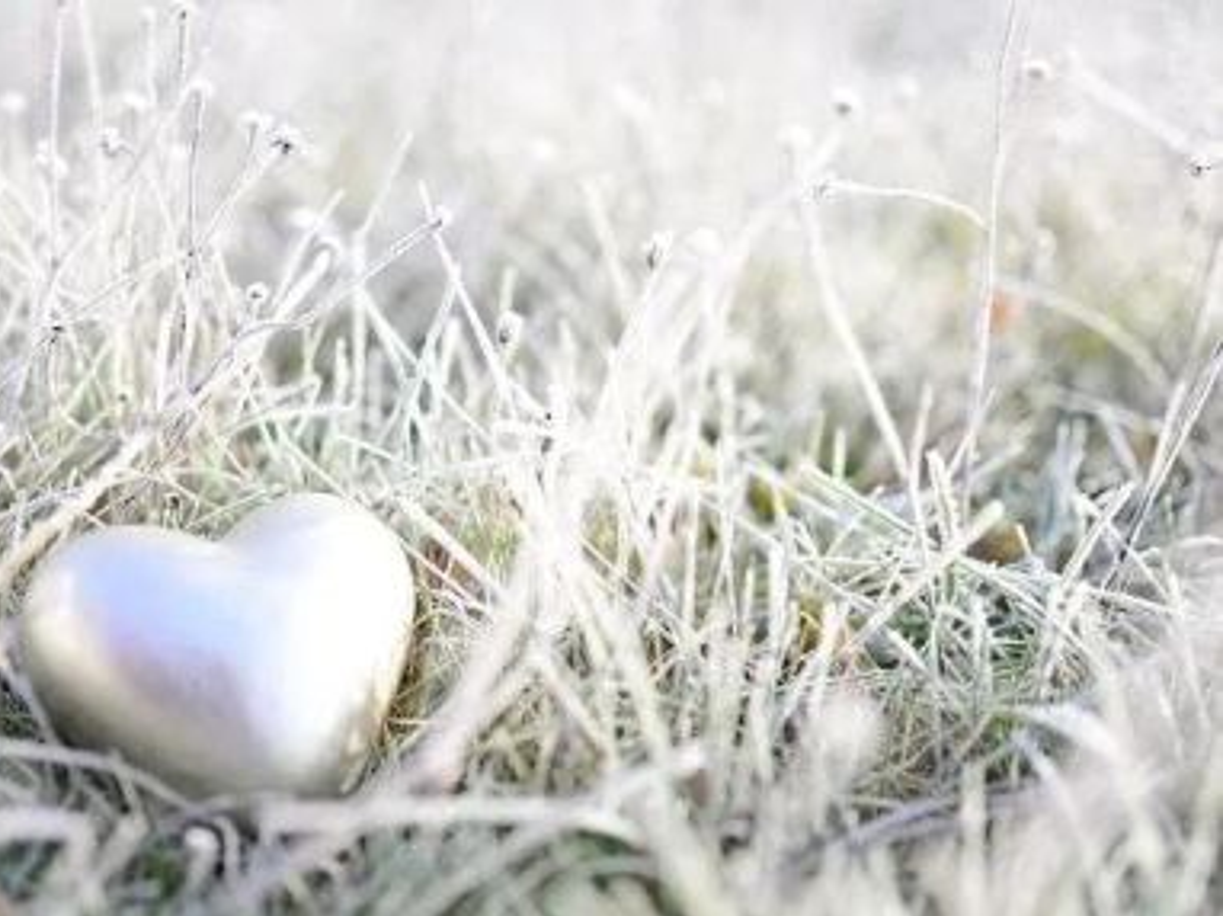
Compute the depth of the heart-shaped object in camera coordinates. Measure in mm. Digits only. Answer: 564
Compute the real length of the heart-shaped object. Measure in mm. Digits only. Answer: 73
